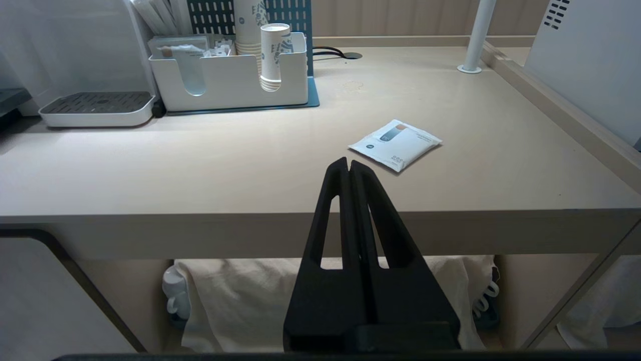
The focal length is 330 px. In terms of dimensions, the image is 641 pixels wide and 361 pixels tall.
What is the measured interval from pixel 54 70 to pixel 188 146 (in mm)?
333

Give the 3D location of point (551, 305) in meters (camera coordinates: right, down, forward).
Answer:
(0.436, 0.229, 0.608)

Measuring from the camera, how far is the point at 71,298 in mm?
540

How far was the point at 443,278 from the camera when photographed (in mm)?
704

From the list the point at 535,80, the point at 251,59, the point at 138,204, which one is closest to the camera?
the point at 138,204

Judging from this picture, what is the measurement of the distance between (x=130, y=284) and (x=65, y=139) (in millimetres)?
293

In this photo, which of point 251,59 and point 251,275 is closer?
point 251,59

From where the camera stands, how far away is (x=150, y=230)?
444 mm

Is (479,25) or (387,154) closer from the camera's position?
(387,154)

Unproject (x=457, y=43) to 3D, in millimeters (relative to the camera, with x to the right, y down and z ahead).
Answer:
(400, -405, 938)

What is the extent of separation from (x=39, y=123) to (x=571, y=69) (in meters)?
1.007

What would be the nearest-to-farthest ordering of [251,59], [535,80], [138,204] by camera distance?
[138,204]
[251,59]
[535,80]

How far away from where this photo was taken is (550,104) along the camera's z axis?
0.609 meters

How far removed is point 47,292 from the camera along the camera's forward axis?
53.2 centimetres

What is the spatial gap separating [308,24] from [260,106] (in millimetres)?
211

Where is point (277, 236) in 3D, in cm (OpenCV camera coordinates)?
(-5.7, 7.1, 44.6)

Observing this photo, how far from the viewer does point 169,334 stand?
785 mm

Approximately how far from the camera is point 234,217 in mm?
425

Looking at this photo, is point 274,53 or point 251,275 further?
point 251,275

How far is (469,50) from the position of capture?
77.4cm

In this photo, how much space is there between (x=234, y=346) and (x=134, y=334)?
21.8cm

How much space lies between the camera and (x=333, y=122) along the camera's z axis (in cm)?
60.2

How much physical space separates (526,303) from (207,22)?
86.3cm
